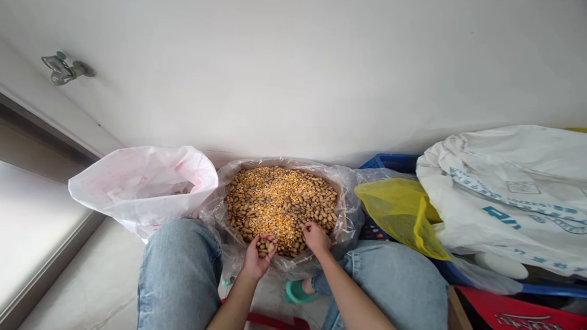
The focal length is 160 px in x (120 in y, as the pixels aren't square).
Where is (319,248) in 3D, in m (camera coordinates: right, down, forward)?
(0.057, 0.281, 0.474)

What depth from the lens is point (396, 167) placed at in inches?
30.65

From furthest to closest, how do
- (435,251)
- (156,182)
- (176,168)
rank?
(156,182) > (176,168) > (435,251)

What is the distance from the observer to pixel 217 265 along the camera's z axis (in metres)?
0.368

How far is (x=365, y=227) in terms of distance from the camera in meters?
0.743

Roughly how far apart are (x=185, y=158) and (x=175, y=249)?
44.0 cm

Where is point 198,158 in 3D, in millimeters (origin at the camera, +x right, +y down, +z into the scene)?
(-354, -29, 547)

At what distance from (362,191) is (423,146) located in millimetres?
309

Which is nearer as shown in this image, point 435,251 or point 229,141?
point 435,251

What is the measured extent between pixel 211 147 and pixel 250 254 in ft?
1.651

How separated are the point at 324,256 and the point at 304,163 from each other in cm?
42.3

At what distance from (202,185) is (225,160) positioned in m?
0.286

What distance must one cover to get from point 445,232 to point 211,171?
25.44 inches

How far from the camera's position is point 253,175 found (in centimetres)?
70.5

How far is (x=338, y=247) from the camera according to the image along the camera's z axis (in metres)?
0.558

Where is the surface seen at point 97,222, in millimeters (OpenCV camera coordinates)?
(-870, 352, 563)

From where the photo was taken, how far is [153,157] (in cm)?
49.6

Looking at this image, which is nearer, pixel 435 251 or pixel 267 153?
pixel 435 251

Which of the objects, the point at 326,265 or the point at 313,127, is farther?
the point at 313,127

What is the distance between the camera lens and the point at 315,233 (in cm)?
51.9

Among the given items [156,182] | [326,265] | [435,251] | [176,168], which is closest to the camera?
[326,265]

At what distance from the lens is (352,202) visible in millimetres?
647

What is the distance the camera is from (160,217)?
0.400 meters
